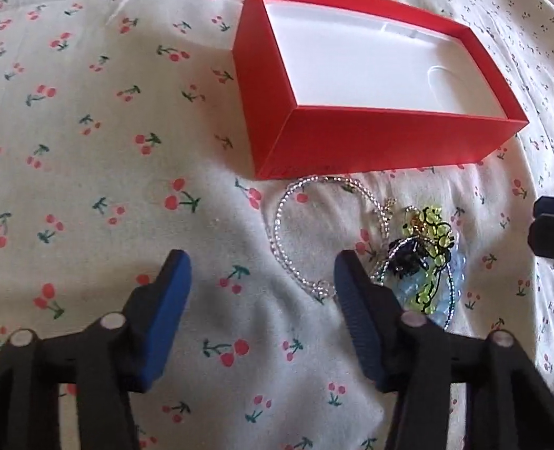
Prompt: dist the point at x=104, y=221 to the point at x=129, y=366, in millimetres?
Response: 76 millimetres

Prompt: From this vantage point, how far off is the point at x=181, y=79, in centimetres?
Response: 14.9 centimetres

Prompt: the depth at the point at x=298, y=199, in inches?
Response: 6.3 inches

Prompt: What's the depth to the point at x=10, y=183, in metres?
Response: 0.116 metres

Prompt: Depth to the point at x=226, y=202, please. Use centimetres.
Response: 14.0 centimetres

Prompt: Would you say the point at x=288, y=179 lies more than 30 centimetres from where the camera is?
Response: no

